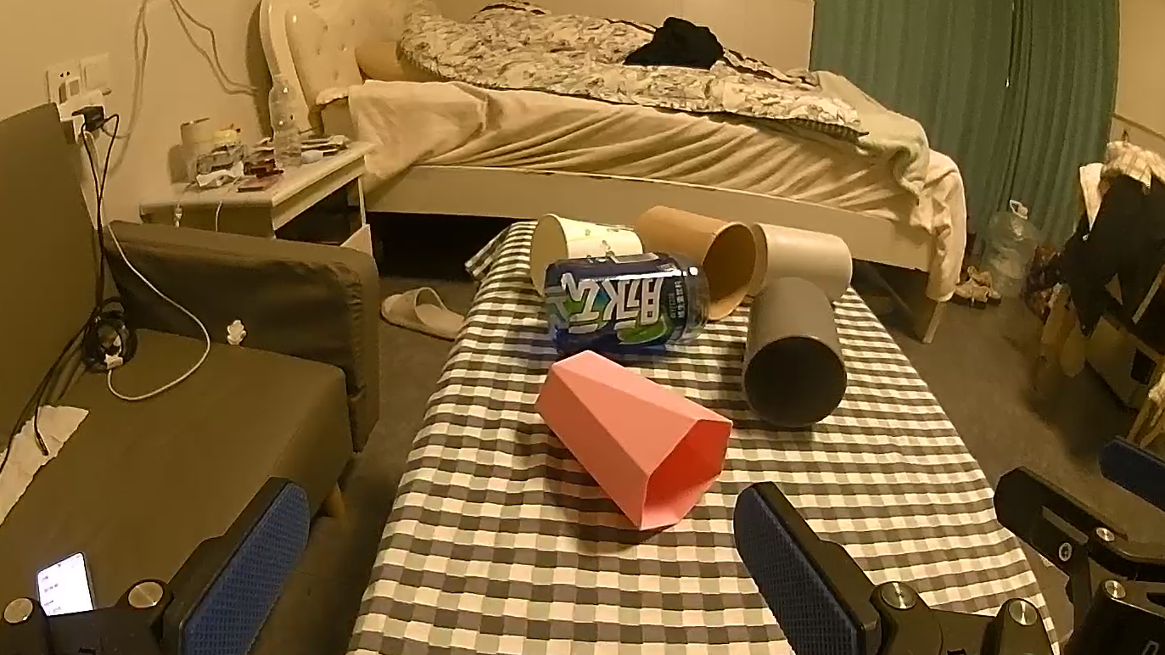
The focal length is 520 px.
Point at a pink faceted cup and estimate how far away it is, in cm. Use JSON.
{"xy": [628, 444], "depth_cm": 23.1}
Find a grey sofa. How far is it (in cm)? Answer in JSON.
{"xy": [178, 463], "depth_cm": 51.8}
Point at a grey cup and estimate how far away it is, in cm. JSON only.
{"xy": [793, 354], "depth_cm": 30.5}
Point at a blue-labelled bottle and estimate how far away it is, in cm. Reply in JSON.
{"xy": [624, 303], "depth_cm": 34.6}
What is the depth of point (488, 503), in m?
0.26
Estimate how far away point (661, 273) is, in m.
0.35
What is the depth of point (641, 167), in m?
1.27
